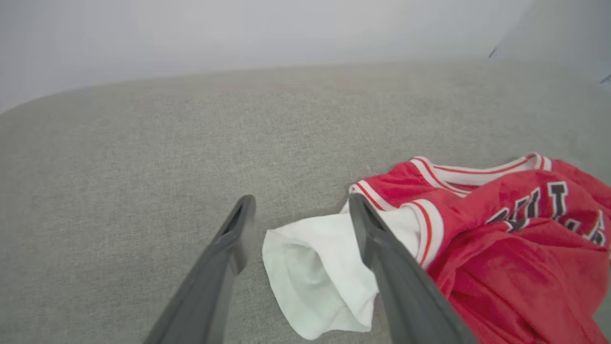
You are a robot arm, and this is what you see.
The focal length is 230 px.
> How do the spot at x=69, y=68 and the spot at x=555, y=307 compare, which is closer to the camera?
The nearer one is the spot at x=555, y=307.
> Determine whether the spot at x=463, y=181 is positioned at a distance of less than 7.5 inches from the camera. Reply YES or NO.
NO
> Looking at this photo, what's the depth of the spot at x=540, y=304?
The depth is 5.7 inches.
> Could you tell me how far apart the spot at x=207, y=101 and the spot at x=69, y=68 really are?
Roughly 10.8 inches in a straight line.
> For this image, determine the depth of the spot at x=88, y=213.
I'd say 8.1 inches.
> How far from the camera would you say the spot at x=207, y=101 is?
Roughly 11.3 inches from the viewpoint.
